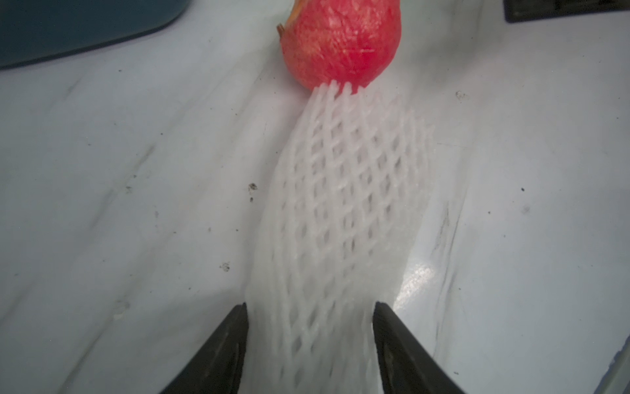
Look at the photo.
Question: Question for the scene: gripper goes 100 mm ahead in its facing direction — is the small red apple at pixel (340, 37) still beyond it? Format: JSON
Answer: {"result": false}

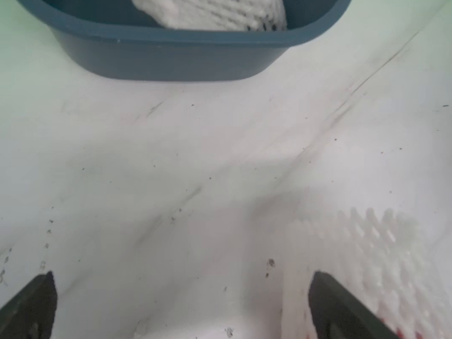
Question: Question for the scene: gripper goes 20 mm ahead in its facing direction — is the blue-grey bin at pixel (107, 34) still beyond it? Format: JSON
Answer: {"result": true}

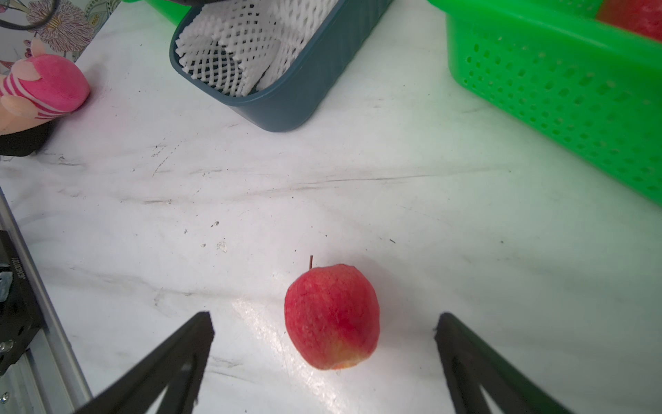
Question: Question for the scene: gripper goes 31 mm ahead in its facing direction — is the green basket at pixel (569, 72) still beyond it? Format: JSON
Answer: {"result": true}

